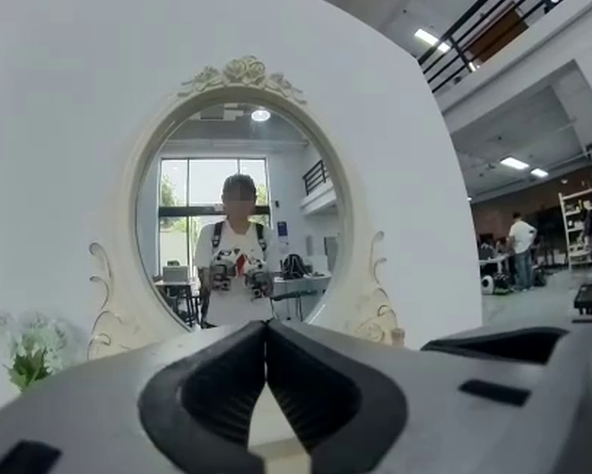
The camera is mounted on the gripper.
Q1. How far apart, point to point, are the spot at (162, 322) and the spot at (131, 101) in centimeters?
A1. Looks like 46.4 cm.

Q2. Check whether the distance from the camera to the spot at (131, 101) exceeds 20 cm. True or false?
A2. true

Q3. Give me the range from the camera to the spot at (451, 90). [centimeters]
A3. 213.6 cm.

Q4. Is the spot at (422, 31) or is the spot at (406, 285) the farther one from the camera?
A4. The spot at (422, 31), it's more distant.

